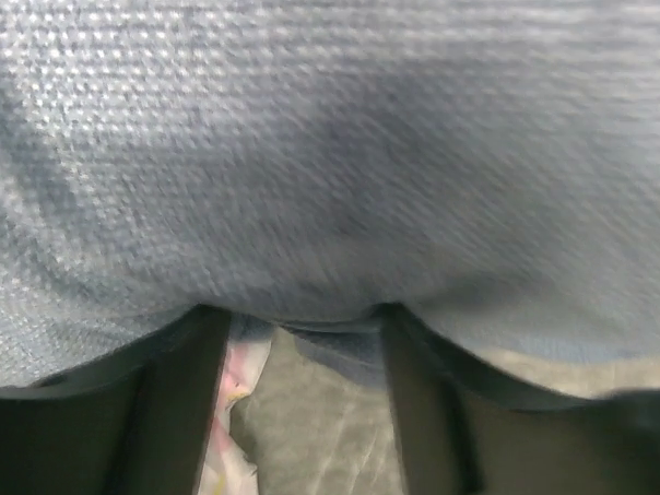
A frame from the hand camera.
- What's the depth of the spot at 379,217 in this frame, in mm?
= 109
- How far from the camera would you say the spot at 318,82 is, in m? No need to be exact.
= 0.09
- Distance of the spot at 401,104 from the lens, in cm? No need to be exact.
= 9
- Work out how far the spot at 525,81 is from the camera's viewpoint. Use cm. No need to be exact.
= 9
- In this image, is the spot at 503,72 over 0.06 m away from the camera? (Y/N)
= Y.
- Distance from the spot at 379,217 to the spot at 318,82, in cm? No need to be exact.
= 4
